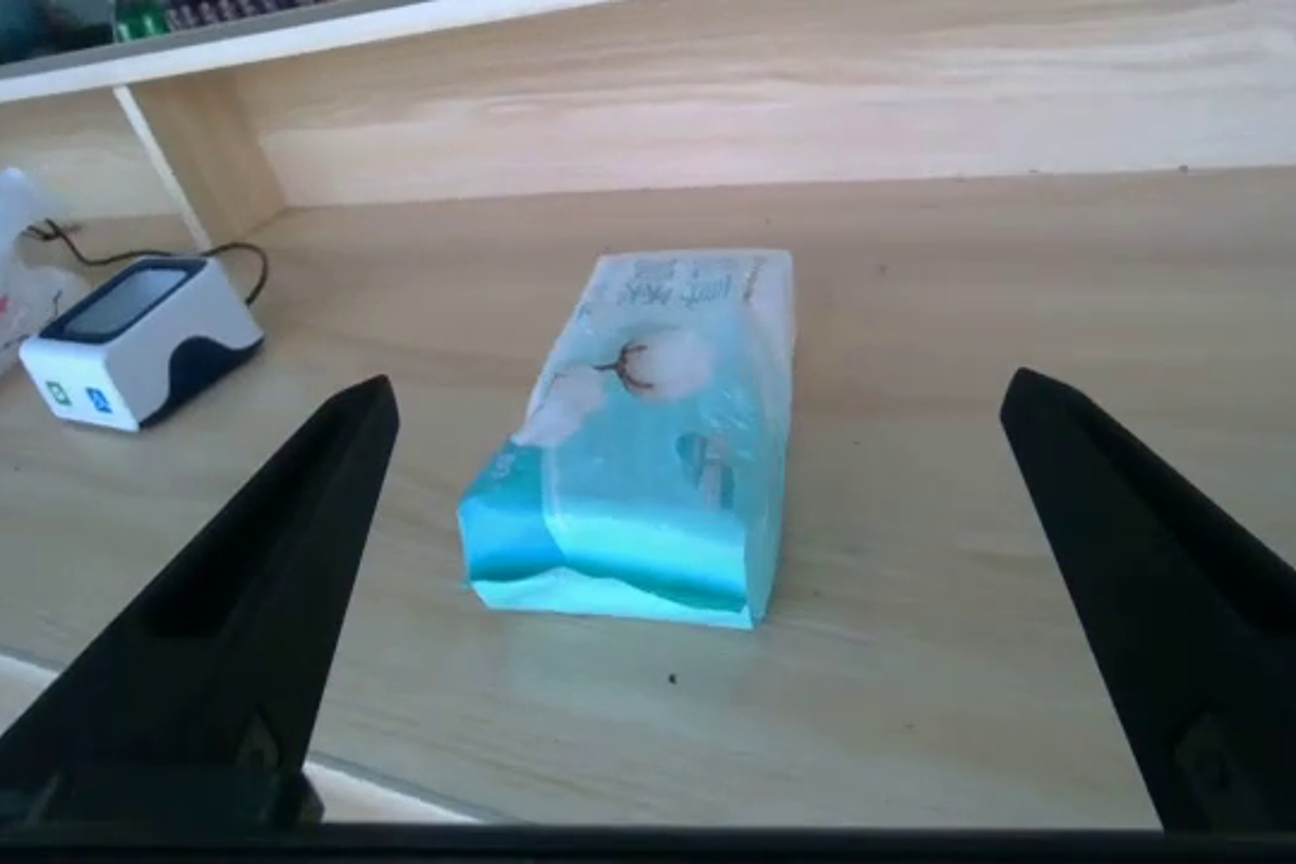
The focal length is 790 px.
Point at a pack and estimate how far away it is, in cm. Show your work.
Pixel: (649, 445)
Opposite edges: (523, 422), (786, 441)
Size in pixels = sqrt((786 - 523)^2 + (441 - 422)^2) = 264 px
True size: about 10.3 cm
Depth = focal length * true size / size in pixels = 790 * 10.3 / 264 = 30.8 cm
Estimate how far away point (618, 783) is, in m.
0.25
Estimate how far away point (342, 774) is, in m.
0.28
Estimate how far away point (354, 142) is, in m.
0.74
